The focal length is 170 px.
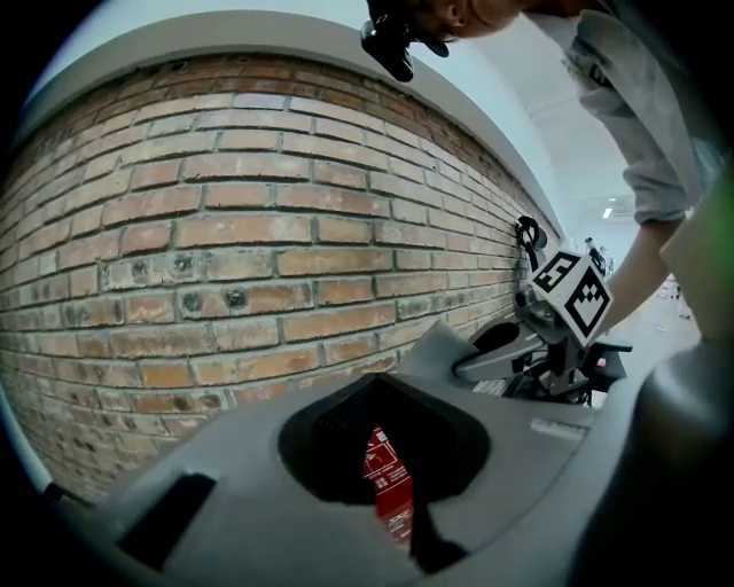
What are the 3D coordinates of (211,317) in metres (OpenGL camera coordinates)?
(-0.258, -0.042, -0.222)

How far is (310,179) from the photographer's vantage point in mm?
282

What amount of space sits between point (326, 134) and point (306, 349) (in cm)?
43.9

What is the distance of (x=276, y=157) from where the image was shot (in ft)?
0.814

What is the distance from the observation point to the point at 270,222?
0.258 metres

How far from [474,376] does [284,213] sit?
1.202ft

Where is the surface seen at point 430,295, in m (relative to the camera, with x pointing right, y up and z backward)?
(0.160, -0.010, -0.442)

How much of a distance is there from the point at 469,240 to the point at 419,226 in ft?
0.773

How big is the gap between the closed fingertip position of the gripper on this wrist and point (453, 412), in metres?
0.061

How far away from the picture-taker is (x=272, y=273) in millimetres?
267

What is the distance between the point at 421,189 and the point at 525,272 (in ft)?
3.122

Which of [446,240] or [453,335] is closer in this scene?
[453,335]

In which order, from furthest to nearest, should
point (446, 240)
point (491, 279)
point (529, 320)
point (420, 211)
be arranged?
point (491, 279), point (446, 240), point (420, 211), point (529, 320)

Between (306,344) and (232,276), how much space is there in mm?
174

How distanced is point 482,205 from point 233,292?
31.77 inches

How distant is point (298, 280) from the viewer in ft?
0.947

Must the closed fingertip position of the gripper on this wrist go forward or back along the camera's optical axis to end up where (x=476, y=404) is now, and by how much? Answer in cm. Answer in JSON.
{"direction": "back", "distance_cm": 5.3}

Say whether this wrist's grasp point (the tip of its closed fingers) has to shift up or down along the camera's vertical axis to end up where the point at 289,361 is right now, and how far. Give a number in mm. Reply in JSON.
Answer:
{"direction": "down", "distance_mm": 76}

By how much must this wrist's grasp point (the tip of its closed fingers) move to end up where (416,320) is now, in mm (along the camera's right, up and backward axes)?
(110, -20, -314)

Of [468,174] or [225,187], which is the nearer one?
[225,187]

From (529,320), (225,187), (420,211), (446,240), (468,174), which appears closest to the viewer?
(529,320)

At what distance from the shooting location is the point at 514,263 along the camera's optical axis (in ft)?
2.424

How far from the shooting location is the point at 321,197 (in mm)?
296

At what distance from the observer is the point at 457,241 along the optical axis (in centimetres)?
48.5

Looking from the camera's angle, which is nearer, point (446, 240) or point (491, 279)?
point (446, 240)

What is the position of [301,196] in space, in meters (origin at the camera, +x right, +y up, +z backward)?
(-0.124, 0.171, -0.278)

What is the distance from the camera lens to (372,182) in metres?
0.342
